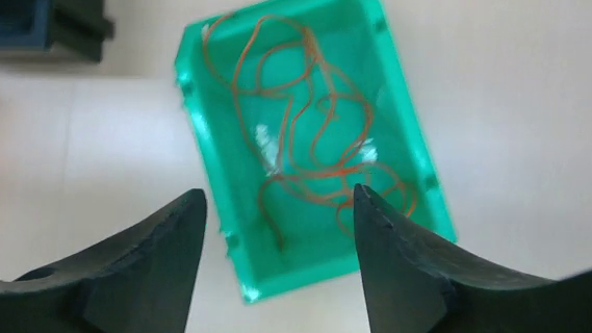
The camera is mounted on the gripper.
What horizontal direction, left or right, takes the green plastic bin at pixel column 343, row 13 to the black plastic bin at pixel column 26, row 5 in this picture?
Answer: left
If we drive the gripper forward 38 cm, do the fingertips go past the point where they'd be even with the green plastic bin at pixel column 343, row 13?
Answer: yes
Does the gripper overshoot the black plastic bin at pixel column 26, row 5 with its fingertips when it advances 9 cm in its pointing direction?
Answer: no
